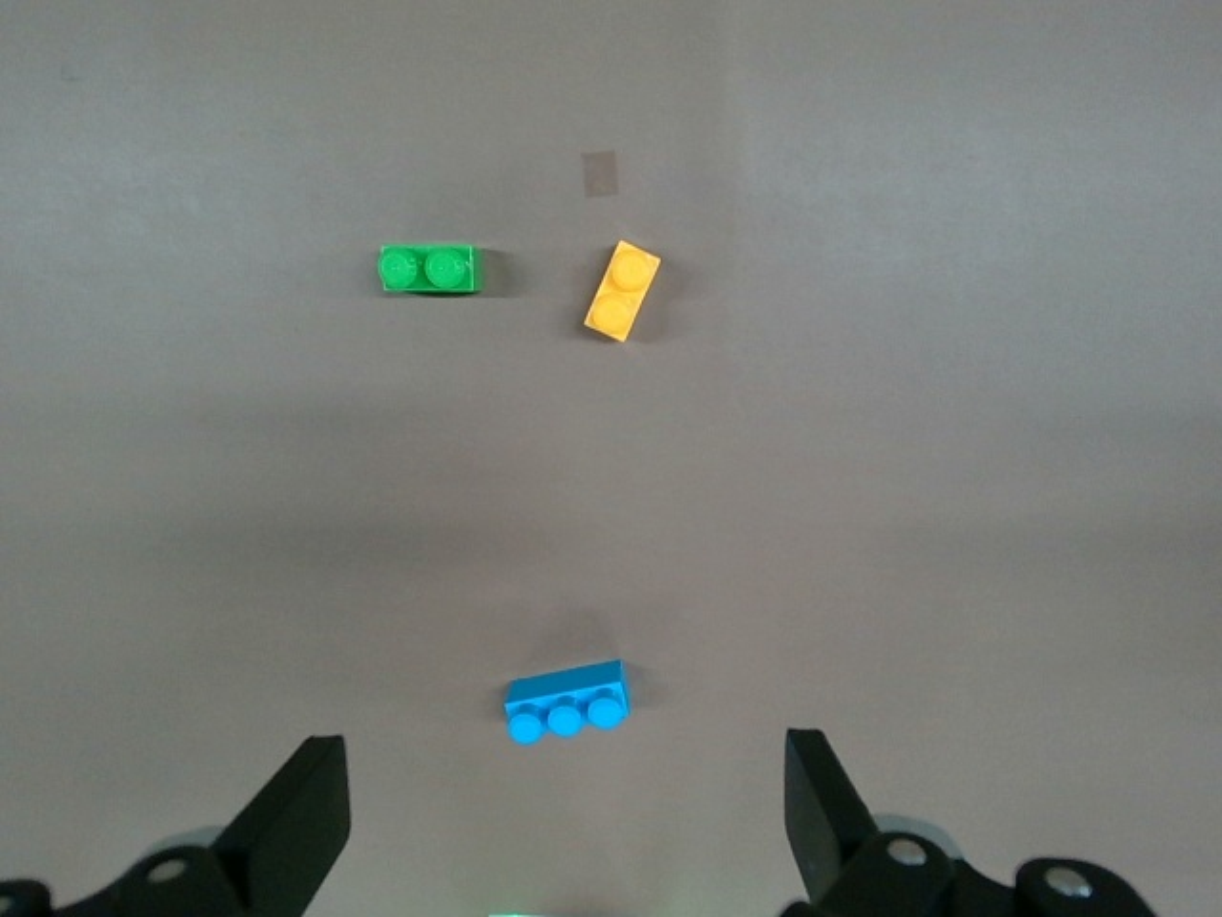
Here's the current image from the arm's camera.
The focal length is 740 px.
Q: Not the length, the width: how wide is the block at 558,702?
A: 2.0 inches
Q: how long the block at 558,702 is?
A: 3.7 inches
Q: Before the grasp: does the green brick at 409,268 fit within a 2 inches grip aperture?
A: yes
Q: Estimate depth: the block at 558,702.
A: 22.7 inches
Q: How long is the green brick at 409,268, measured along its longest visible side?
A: 2.6 inches
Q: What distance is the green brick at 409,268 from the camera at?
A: 19.5 inches
